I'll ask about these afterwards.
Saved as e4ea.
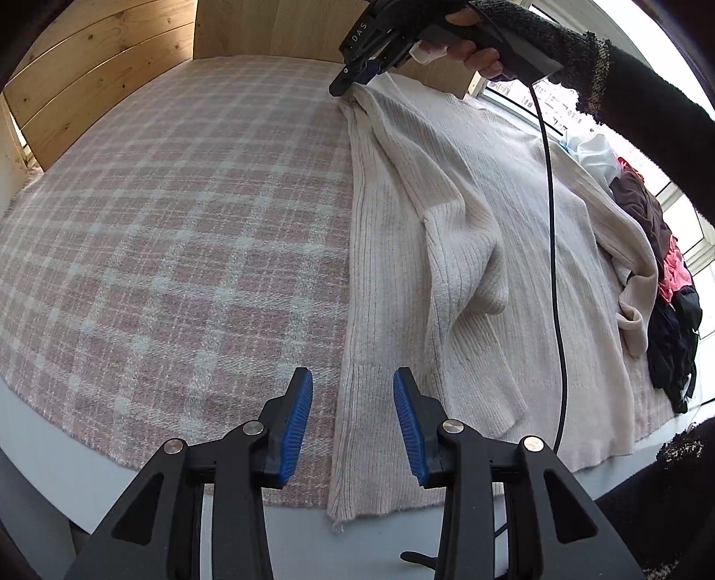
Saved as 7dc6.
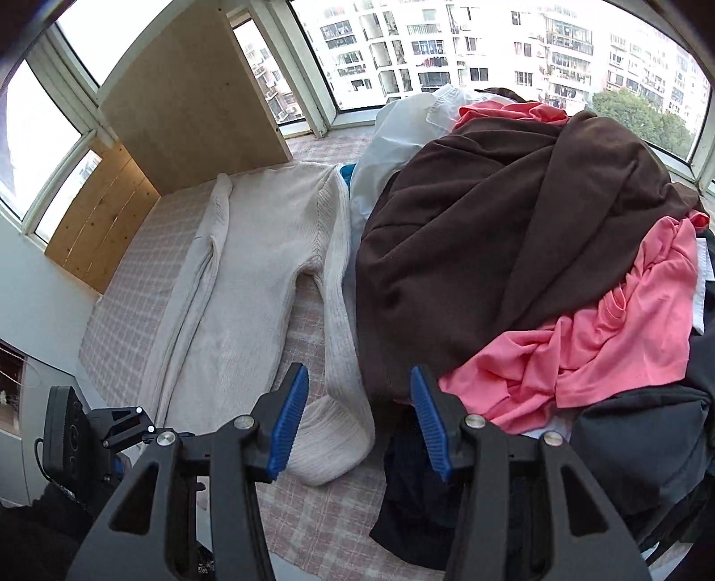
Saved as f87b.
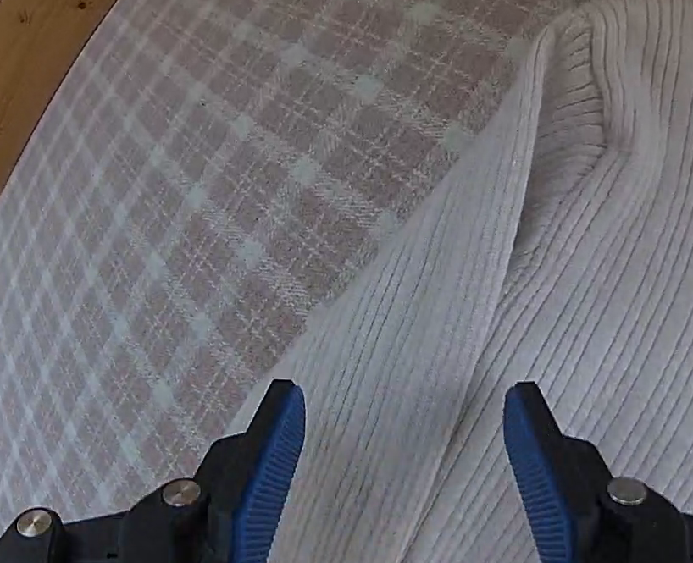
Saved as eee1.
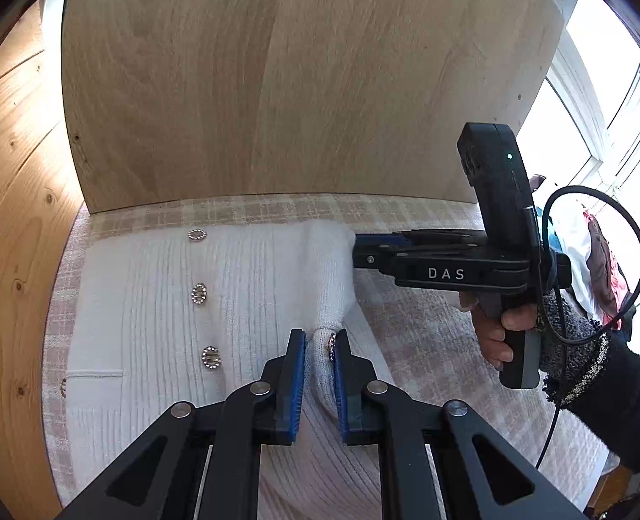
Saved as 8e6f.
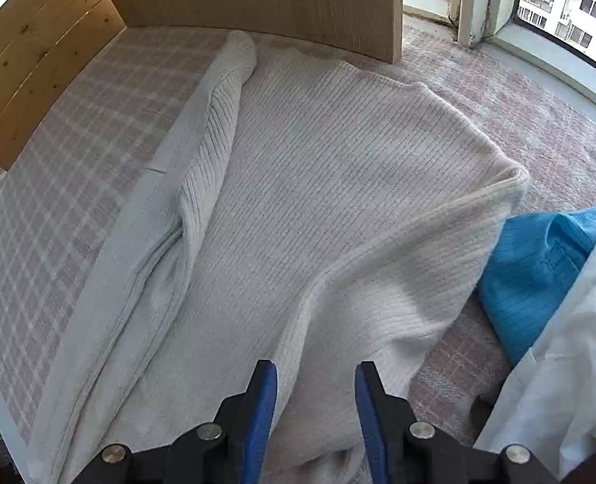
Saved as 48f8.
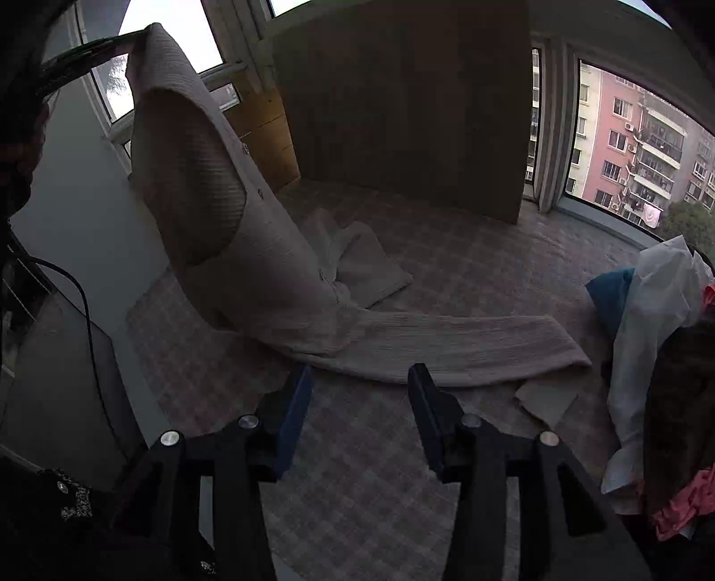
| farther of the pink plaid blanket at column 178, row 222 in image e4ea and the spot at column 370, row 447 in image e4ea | the pink plaid blanket at column 178, row 222 in image e4ea |
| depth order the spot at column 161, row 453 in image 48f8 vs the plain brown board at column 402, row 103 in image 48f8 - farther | the plain brown board at column 402, row 103 in image 48f8 |
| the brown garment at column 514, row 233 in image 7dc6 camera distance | 16 cm |
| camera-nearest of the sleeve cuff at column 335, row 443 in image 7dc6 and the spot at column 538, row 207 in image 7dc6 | the spot at column 538, row 207 in image 7dc6 |
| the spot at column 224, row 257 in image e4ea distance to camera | 16 cm |
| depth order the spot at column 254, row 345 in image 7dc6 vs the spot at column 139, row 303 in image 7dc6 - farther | the spot at column 139, row 303 in image 7dc6 |
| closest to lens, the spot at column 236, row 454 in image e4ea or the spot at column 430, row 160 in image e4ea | the spot at column 236, row 454 in image e4ea |
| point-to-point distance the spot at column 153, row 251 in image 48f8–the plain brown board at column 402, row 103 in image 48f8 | 62 cm |
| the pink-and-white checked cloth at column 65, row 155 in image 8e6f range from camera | 34 cm |
